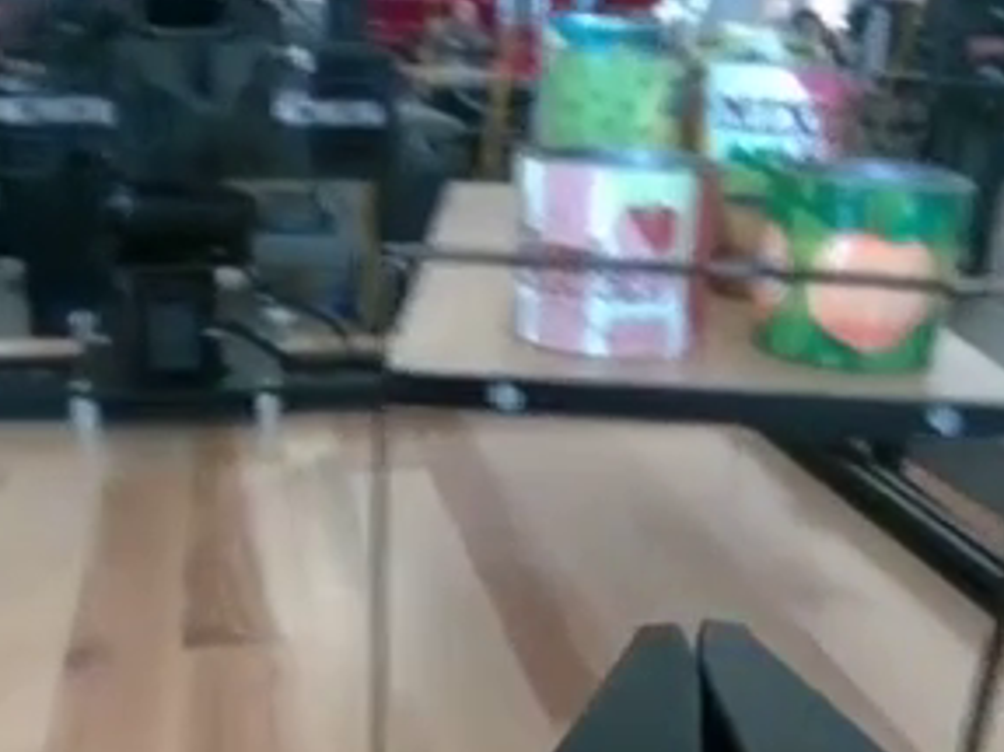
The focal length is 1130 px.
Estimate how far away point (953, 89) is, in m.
4.383
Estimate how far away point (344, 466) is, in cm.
64.6
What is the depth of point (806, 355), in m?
0.356
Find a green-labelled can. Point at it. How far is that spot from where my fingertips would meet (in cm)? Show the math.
Where the fingertips would meet: at (668, 675), depth ~ 10.9 cm
Green-labelled can: at (606, 96), depth ~ 51.7 cm
Ahead = object depth - fingertip depth = 51.7 - 10.9 = 40.8 cm
Right of the fingertips ~ 1.1 cm
Down from the fingertips ~ -19.7 cm
Total distance = sqrt(ahead**2 + right**2 + down**2) = sqrt(40.8**2 + 1.1**2 + (-19.7)**2) = 45.3 cm
